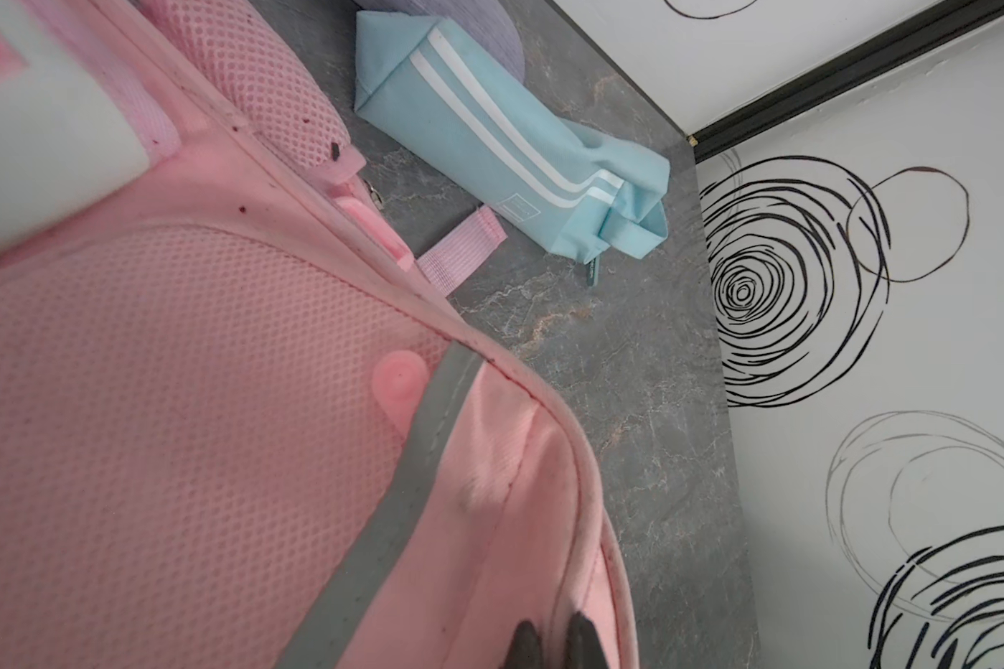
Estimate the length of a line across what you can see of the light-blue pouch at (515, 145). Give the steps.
Real size ≈ 23.4 cm
Edges: (356, 42), (662, 241)
Size in pixels = sqrt((662 - 356)^2 + (241 - 42)^2) = 365 px
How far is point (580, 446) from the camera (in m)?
0.119
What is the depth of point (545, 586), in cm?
9.2
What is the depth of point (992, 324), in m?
0.492
